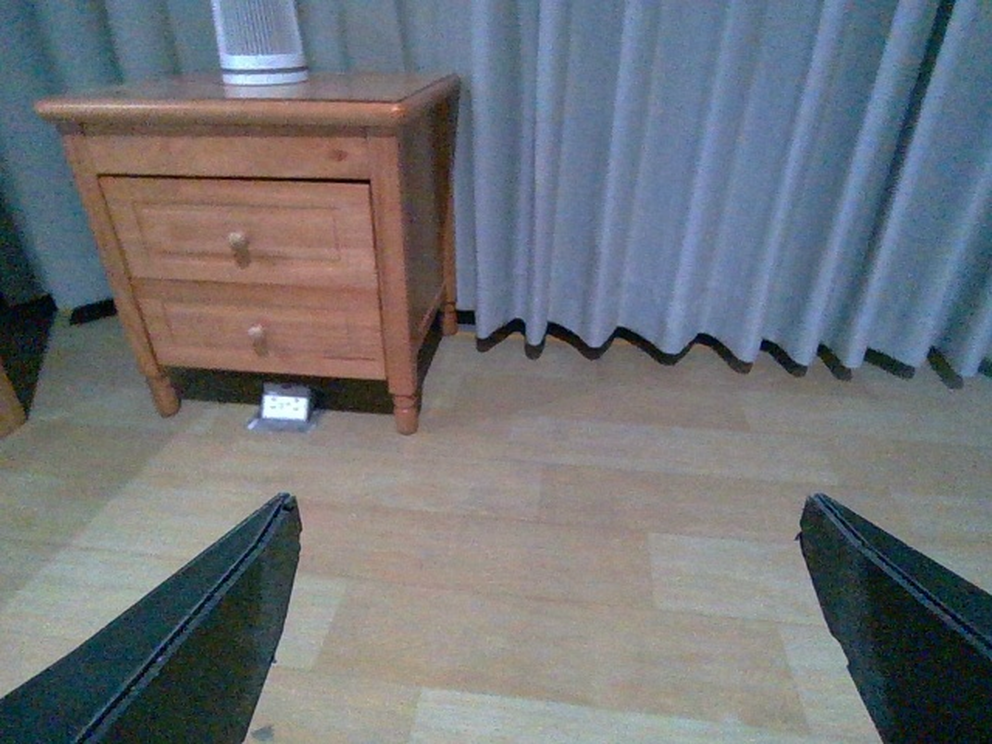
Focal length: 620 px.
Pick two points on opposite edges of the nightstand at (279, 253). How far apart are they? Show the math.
Actual size ≈ 53.9 cm
Endpoints: (100, 252), (453, 254)
Apparent size = sqrt((453 - 100)^2 + (254 - 252)^2) = 353 px
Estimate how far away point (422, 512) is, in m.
0.874
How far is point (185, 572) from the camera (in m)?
0.080
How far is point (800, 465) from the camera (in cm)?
96.9
